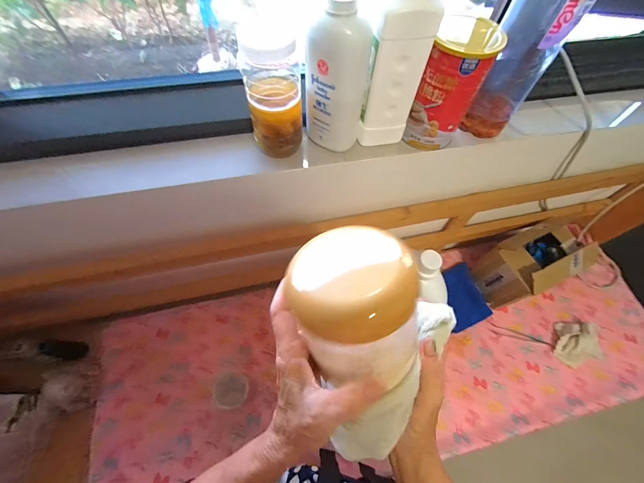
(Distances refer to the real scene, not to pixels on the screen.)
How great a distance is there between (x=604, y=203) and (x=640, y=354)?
16.40 inches

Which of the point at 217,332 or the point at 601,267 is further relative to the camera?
the point at 601,267

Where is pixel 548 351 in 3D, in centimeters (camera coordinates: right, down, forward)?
(60.5, 29.4, 75.5)

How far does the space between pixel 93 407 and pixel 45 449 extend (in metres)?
0.094

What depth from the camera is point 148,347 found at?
29.51 inches

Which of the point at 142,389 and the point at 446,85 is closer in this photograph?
the point at 446,85

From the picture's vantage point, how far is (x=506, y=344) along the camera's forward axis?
0.766 m

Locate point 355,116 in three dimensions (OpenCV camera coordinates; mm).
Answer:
(52, -193, 436)

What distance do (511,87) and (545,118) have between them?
23.7 centimetres

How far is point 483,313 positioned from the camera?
2.541ft

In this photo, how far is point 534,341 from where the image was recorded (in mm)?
771

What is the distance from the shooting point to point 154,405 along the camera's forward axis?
67.2 cm

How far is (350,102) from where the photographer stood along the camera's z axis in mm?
403

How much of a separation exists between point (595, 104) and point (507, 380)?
85.0 cm

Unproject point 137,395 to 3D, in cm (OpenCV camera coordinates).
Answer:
(-43.8, 36.5, 67.1)

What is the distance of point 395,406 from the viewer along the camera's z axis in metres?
0.245

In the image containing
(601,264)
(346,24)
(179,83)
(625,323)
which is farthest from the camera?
(601,264)

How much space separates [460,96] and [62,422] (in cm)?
100.4

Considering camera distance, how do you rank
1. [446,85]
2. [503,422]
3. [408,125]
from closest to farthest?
[446,85] < [408,125] < [503,422]

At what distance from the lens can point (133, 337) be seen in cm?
75.1

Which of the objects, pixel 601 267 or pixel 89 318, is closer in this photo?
pixel 89 318

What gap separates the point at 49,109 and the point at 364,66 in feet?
1.916

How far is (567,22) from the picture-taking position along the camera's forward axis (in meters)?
0.351
